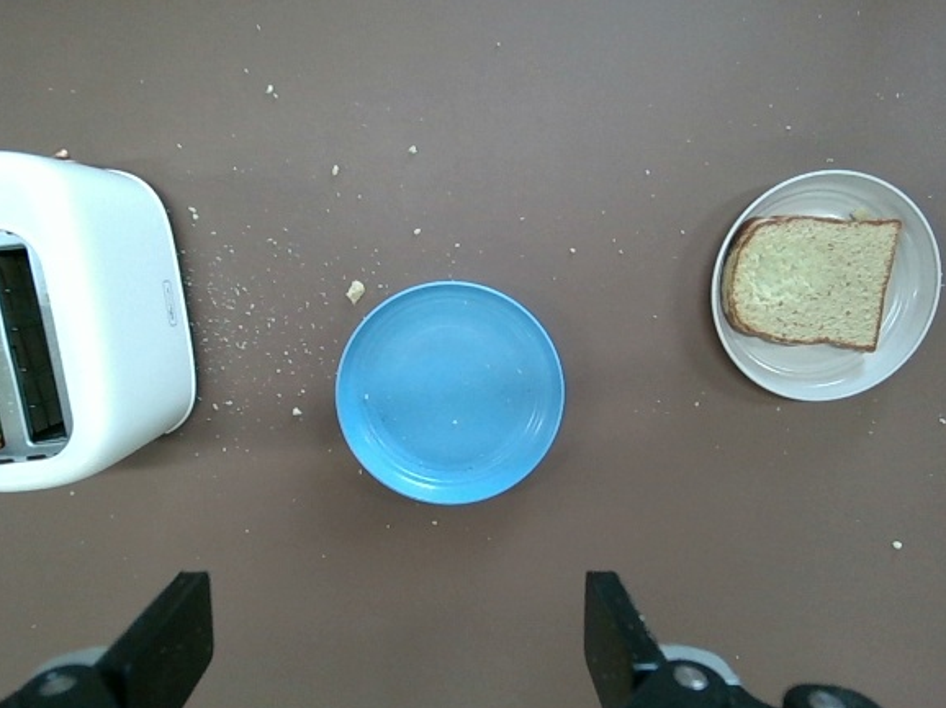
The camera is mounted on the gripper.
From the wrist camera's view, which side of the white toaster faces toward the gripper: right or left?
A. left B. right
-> B.
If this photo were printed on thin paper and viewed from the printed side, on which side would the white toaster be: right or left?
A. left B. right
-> A.
